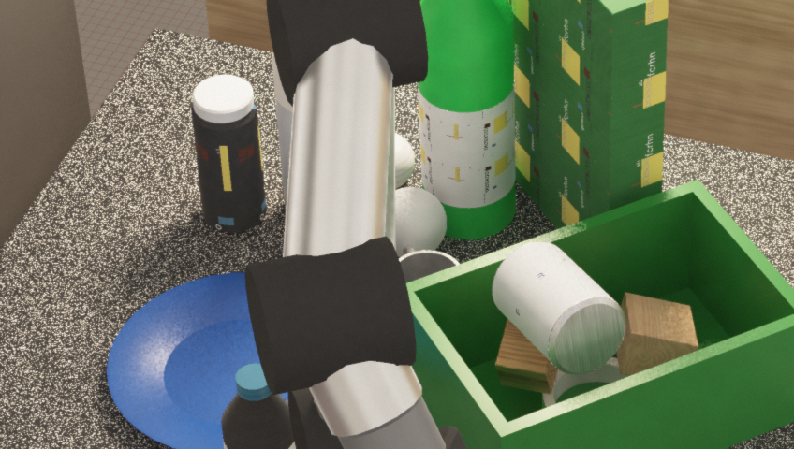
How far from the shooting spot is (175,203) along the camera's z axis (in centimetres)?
269.8

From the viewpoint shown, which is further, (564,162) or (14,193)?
(14,193)

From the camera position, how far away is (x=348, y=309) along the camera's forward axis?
1.739 meters

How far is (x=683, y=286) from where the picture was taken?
101.44 inches

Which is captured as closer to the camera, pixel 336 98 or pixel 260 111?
pixel 336 98

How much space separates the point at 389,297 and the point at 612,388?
24.22 inches

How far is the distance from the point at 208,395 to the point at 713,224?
47.1cm

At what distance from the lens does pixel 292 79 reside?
1854 millimetres

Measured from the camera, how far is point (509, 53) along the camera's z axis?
2.528 m

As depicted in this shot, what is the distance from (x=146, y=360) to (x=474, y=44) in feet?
1.337

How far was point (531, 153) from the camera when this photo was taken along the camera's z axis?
8.672 feet

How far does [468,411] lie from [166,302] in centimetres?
36.4

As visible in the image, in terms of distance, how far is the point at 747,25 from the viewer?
2804 mm

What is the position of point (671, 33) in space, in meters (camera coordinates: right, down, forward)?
(0.277, -0.193, 2.845)

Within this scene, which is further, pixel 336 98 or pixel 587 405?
pixel 587 405

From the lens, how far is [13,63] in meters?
2.830

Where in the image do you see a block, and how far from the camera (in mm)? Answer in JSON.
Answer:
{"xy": [523, 363], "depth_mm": 2420}

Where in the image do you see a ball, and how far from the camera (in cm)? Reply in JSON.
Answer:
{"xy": [419, 220], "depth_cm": 258.2}

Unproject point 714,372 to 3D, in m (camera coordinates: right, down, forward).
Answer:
(0.266, 0.124, 2.362)
